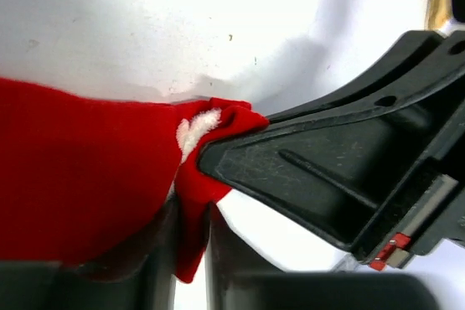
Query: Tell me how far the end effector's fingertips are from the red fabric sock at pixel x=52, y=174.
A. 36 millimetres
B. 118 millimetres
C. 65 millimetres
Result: C
